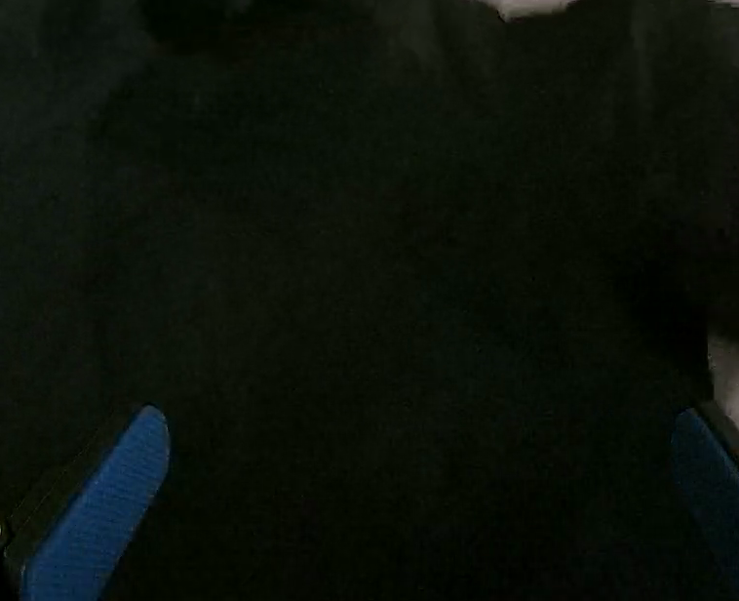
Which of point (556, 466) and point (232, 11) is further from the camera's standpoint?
point (232, 11)

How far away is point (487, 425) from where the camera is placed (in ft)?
0.71

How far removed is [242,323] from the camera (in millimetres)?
240

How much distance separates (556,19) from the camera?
0.31 meters

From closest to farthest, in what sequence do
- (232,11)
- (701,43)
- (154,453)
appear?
(154,453), (701,43), (232,11)

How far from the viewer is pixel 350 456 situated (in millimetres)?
211

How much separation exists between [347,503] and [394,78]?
0.20 meters

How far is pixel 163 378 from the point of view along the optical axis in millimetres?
226

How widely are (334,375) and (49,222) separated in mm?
156

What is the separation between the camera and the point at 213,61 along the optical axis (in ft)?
1.01

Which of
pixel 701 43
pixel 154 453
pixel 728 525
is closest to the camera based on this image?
pixel 728 525

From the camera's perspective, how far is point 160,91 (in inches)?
11.68

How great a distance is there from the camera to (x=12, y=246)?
0.25m

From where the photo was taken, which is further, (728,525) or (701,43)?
(701,43)

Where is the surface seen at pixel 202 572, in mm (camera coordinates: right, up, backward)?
(-59, -95, -189)

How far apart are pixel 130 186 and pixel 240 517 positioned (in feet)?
0.54

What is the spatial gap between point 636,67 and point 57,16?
32.2 centimetres

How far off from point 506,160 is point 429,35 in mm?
94

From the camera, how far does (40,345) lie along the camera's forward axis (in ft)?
0.75

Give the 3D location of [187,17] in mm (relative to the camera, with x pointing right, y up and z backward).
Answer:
(-105, 155, -299)

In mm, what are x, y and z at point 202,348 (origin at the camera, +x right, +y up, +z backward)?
(-67, -20, -234)

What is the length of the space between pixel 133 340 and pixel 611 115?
0.24 meters
